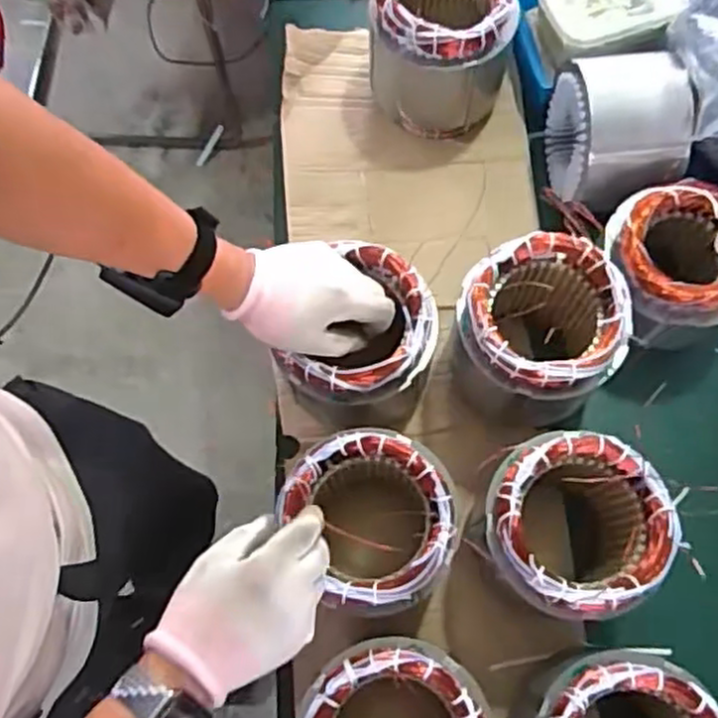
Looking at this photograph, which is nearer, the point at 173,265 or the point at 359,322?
the point at 173,265

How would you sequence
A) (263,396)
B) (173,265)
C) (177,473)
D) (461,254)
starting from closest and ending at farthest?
(173,265), (461,254), (177,473), (263,396)

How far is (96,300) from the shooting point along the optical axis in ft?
5.681

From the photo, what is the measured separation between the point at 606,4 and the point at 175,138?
1.211 metres

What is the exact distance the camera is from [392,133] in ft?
2.916

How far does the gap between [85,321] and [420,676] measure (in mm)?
1421

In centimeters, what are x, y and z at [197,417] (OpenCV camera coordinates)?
(-38.0, 13.7, 170.1)

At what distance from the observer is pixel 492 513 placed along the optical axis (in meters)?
0.606

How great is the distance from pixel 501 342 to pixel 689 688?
30.5 cm

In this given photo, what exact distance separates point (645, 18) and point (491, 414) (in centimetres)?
47.8

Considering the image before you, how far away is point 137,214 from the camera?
0.491 metres

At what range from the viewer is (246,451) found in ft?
5.435

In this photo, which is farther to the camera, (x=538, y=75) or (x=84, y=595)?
(x=538, y=75)

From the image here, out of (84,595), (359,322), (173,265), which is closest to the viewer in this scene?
(84,595)

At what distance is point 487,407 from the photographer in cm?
77.6

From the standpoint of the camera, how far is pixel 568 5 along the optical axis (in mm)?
847

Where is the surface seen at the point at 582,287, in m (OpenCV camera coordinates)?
(0.213, -0.068, 0.691)

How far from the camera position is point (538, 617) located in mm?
710

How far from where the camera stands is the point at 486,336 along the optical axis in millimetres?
632

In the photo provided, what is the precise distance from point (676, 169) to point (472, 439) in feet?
1.128

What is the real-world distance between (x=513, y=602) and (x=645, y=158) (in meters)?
0.466

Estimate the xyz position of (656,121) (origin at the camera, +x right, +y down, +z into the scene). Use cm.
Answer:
(29.4, -23.5, 72.4)

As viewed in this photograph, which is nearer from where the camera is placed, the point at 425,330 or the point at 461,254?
the point at 425,330
